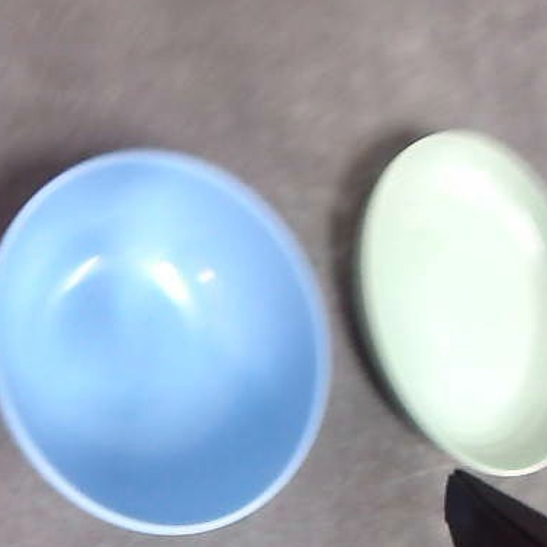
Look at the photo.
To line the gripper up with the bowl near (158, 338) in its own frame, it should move 0.8 inches left and 1.2 inches down.
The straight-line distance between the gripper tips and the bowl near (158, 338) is 6.6 inches.
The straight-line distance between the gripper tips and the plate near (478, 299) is 13.1 inches.
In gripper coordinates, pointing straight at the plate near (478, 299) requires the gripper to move down.
